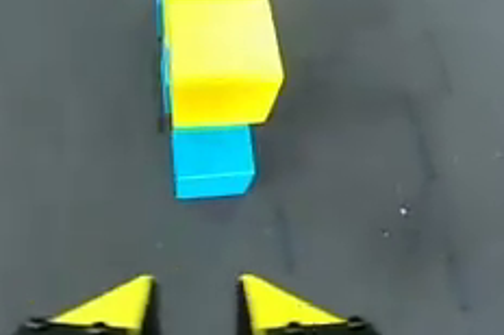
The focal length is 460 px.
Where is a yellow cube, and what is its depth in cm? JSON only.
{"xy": [227, 59], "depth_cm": 12.6}
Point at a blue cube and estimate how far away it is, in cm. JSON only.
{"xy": [211, 157], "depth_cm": 17.6}
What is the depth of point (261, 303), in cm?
9.5
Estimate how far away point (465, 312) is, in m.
0.184
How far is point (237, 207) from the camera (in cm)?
19.9
